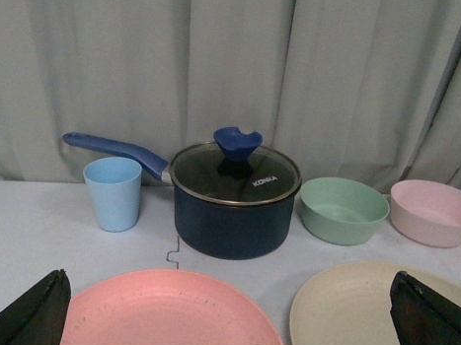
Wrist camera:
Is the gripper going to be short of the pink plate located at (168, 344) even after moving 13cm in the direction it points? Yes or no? Yes.
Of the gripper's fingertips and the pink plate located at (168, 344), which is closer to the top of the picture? The gripper's fingertips.
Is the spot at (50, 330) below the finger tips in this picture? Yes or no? Yes.
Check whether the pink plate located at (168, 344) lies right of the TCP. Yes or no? No.
